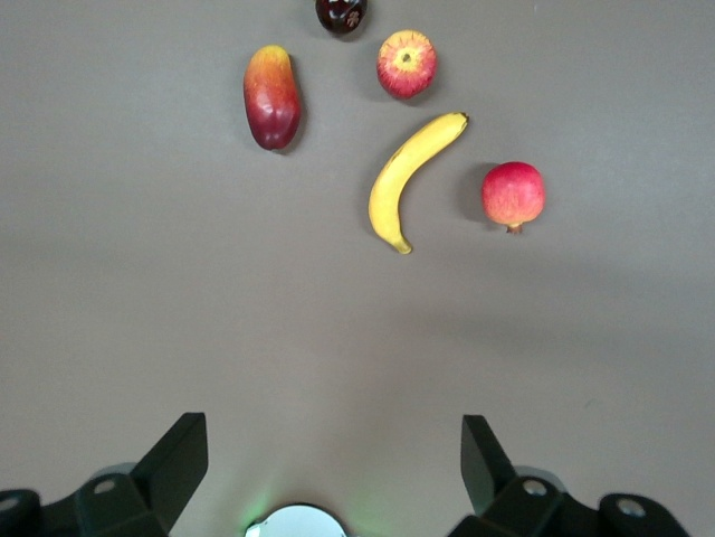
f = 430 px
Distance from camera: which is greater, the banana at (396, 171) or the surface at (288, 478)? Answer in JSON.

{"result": "surface at (288, 478)"}

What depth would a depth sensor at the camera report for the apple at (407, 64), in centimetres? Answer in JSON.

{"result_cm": 49}

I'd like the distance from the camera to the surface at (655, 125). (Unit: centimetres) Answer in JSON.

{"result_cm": 55}

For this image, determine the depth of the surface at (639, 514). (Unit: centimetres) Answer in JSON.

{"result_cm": 9}

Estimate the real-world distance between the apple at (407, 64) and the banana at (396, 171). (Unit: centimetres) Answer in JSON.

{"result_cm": 12}

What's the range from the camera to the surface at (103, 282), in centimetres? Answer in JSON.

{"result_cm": 63}

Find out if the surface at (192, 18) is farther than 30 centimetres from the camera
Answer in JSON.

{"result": true}

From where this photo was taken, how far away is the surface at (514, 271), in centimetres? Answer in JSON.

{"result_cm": 60}

